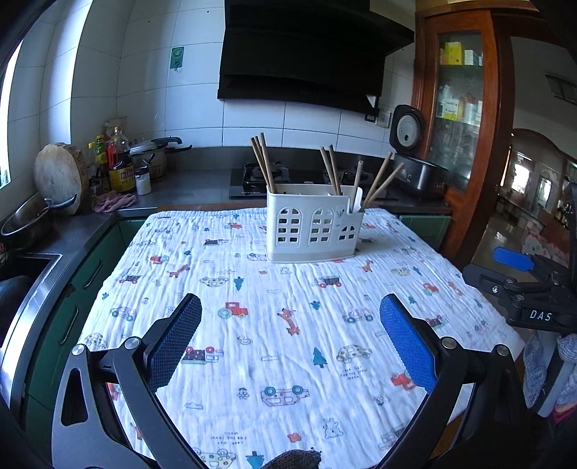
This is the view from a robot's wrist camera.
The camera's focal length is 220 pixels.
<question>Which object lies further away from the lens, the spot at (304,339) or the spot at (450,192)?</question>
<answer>the spot at (450,192)</answer>
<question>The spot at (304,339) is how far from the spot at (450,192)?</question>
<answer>about 119.6 centimetres</answer>
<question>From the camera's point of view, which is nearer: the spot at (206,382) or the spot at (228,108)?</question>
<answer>the spot at (206,382)</answer>
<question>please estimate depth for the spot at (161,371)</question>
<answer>about 6.2 centimetres</answer>
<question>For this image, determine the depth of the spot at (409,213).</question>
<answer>about 91.0 centimetres</answer>
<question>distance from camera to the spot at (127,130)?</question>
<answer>about 89.7 centimetres</answer>
